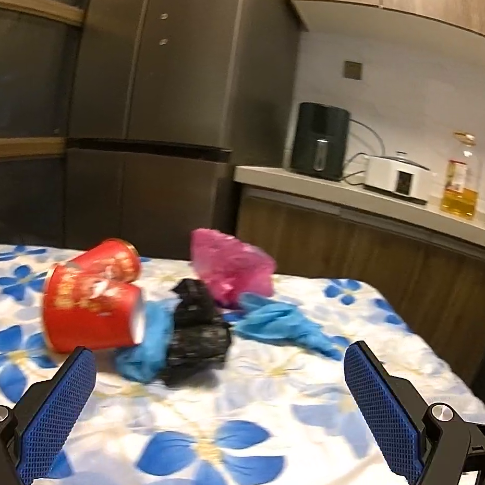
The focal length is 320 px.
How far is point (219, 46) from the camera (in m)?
0.768
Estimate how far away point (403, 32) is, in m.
0.911
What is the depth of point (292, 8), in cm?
101.2
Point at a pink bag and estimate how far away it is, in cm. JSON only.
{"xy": [230, 264], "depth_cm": 39.8}
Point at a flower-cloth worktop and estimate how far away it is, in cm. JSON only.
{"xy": [172, 451], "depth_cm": 19.7}
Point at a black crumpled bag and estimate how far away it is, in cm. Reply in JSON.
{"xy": [196, 331], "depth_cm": 26.8}
